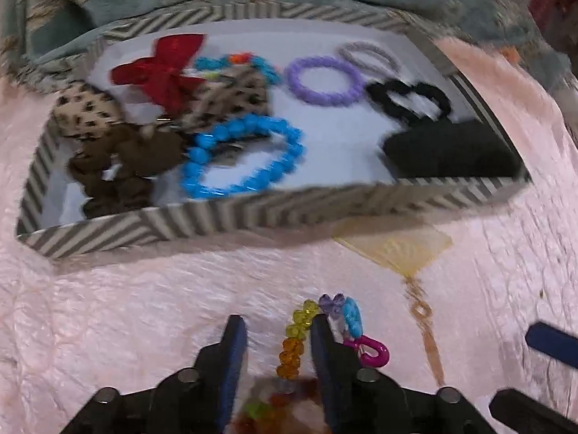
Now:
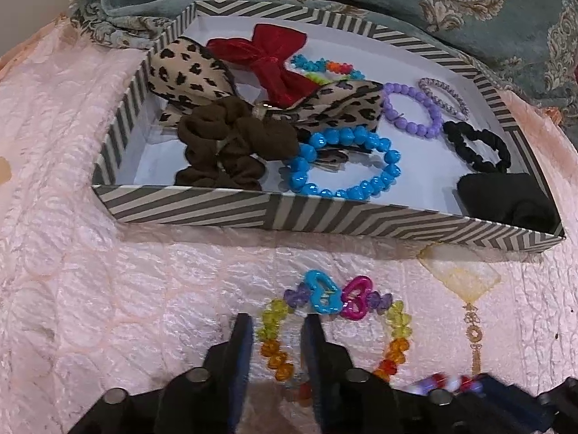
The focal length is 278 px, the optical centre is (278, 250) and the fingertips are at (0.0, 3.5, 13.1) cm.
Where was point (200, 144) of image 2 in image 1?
[86, 179]
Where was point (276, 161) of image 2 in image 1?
[171, 172]
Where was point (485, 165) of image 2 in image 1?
[423, 120]
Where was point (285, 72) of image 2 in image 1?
[182, 80]
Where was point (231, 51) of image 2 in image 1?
[134, 74]
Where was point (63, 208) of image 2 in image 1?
[8, 257]
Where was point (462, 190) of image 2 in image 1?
[389, 152]
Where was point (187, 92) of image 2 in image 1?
[87, 129]
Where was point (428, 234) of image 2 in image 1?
[336, 210]
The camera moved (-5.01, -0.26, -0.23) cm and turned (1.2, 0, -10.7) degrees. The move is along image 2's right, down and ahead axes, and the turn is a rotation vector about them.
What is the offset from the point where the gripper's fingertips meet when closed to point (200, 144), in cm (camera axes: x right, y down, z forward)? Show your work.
Same point in image 1: (86, 179)
Lens distortion: too large to triangulate
Estimated depth ≈ 11.3 cm
Right of the camera ≈ -3.5 cm
Down from the camera ≈ -4.7 cm
Offset = (right, down, depth) - fingertips = (-3.5, -4.7, 11.3) - (0.0, 3.5, 13.1) = (-3.5, -8.2, -1.8) cm
Is that point where the fingertips would close? no
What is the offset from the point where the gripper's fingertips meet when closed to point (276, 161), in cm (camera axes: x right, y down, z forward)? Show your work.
Same point in image 1: (171, 172)
Lens distortion: small
Without the rotation = (171, 172) rotated by (-1.2, 0, 10.7) degrees = (187, 160)
Shift in x = 187 - 276 = -89 px
Pixels from centre = 187 - 278 = -91 px
Depth = (focal length × move right - pixels from centre × move ahead) / shift = (278 × (-5.01) - (-91) × (-0.23)) / (-89) = (-1392.78 - 20.93) / (-89) = -1413.71 / (-89) = 15.9 cm
Right of the camera = (x - centre x) × depth / focal length = (276 - 278) × 15.9 / 278 = -0.1 cm
Down from the camera = (y - centre y) × depth / focal length = (161 - 250) × 15.9 / 278 = -5.1 cm
Offset = (right, down, depth) - fingertips = (-0.1, -5.1, 15.9) - (0.0, 3.5, 13.1) = (-0.1, -8.6, 2.8) cm
Is that point where the fingertips would close? no
